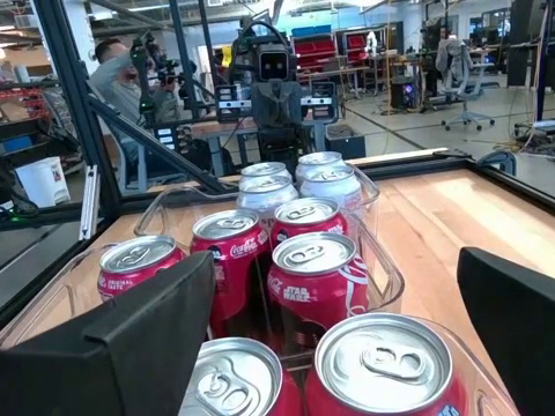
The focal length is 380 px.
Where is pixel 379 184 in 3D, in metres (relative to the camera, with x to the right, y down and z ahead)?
(0.211, -0.049, 0.766)

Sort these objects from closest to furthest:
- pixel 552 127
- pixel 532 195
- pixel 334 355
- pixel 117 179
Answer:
pixel 334 355 < pixel 532 195 < pixel 117 179 < pixel 552 127

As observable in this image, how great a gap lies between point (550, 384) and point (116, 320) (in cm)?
8.2

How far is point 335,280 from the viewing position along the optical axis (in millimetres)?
233

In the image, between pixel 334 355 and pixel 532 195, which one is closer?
pixel 334 355

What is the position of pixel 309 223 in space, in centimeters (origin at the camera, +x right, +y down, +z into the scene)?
(2.5, 1.2, 29.8)

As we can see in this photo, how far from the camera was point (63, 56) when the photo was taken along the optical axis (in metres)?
0.707

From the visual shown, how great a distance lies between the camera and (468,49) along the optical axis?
13.745 ft

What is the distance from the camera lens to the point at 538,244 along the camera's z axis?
1.476 feet

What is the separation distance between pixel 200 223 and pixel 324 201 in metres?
0.109

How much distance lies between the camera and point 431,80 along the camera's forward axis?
14.967 ft

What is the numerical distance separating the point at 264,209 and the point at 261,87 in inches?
10.19

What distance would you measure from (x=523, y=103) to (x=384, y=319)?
5.011 m

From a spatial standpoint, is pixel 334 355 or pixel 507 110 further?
pixel 507 110

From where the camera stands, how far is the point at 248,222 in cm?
31.7

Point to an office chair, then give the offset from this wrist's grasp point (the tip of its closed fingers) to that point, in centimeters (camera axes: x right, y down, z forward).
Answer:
[467, 86], offset (236.2, -154.6, 445.2)

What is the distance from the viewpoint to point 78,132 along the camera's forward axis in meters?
0.751

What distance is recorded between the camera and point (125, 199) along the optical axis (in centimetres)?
81.7
